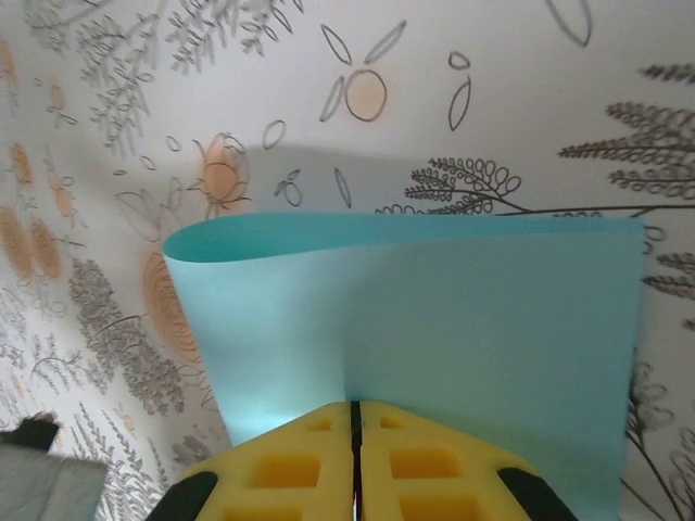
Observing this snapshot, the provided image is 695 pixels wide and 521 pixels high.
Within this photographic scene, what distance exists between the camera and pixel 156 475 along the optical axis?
7.58 inches

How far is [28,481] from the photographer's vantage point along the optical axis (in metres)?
0.08

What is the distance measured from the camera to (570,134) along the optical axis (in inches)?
2.43

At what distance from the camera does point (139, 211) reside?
13.9 centimetres

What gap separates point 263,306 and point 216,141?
0.04 m

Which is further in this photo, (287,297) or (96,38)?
(96,38)

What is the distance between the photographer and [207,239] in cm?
10.4

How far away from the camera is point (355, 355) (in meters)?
0.09

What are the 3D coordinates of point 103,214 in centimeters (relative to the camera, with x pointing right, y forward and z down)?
(-9.0, 15.4, -1.7)

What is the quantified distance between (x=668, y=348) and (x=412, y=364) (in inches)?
1.65

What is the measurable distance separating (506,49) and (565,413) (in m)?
0.06

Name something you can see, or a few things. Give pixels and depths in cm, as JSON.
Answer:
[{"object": "floral table", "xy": [489, 87], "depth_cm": 6.7}]

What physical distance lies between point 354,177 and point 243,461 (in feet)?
0.18

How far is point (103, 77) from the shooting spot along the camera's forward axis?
0.427 feet

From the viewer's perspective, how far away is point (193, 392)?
0.15 m

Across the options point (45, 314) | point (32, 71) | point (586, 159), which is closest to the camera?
point (586, 159)

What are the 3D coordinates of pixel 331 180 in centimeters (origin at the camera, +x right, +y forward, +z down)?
(-0.4, 9.0, -1.7)

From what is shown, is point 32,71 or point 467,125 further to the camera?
point 32,71
